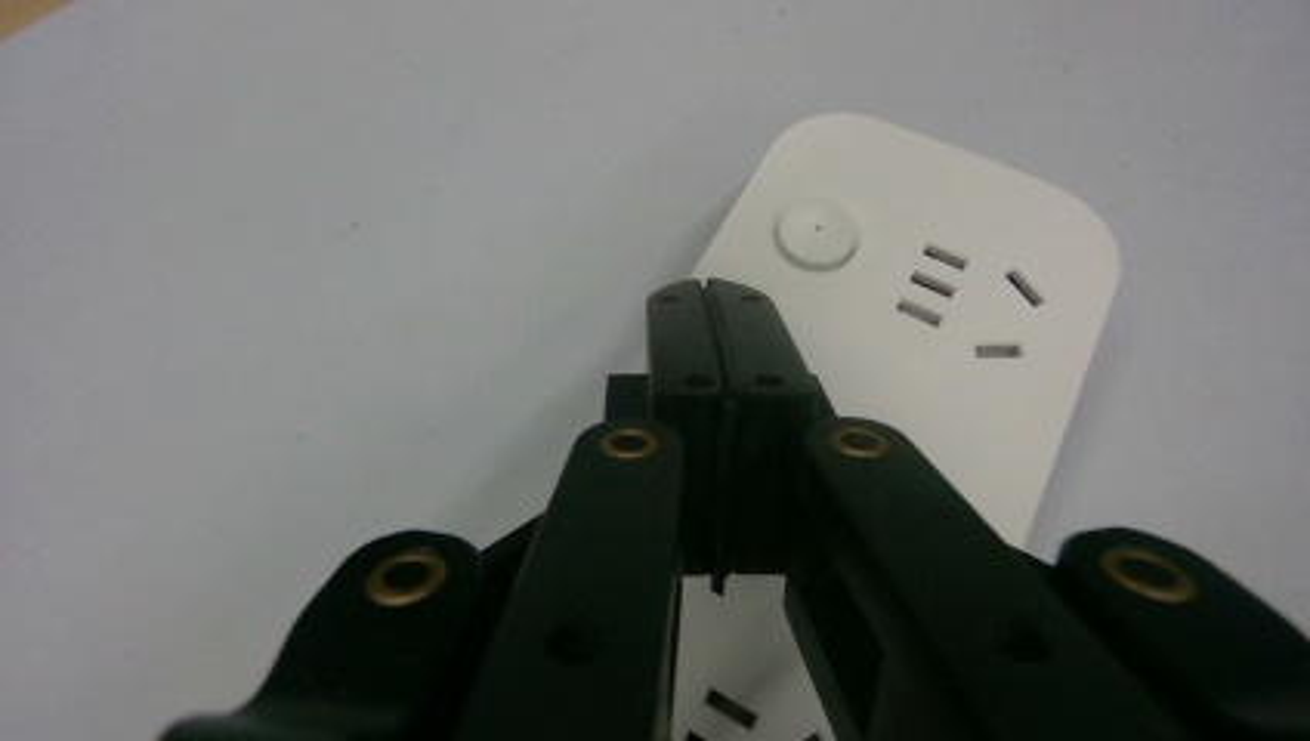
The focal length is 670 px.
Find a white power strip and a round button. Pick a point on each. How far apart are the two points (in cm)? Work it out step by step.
White power strip: at (931, 260), depth ≈ 12.5 cm
Round button: at (817, 223), depth ≈ 12.8 cm
Gap in the image plane ≈ 2.2 cm
Depth gap = 12.8 - 12.5 = 0.3 cm
Straight-line distance = sqrt(gap in the image plane^2 + depth gap^2) = sqrt(2.2^2 + 0.3^2) = 2.2 cm
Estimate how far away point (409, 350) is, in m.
0.160
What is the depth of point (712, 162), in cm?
17.7
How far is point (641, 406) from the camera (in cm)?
9.4
